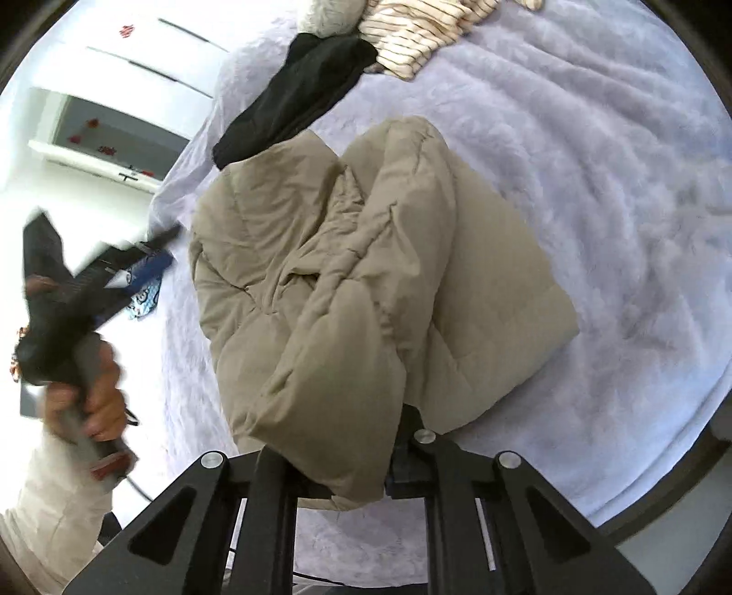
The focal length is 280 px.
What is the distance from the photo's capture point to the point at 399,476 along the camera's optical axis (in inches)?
2.67

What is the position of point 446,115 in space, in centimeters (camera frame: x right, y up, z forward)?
(8.8, 19.9, 22.8)

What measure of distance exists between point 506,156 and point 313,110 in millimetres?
350

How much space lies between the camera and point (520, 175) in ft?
0.59

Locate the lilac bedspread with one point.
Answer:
(617, 183)

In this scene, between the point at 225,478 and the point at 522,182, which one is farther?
the point at 522,182

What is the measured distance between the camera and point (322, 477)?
0.224 feet

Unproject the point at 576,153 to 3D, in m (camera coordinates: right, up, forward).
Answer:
(0.179, 0.130, 0.154)

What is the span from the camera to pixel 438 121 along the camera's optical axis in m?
0.23

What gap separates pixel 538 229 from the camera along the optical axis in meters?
0.17

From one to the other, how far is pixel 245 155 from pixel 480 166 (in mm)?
441

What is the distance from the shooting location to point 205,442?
1.306ft

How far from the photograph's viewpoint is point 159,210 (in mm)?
712

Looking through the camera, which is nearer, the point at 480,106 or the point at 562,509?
the point at 562,509

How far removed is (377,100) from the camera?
1.032 ft

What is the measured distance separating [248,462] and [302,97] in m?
0.54

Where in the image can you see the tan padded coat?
(366, 275)

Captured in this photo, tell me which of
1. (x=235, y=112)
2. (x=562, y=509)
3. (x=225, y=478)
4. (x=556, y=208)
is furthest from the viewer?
(x=235, y=112)

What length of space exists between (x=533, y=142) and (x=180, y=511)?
0.30 m
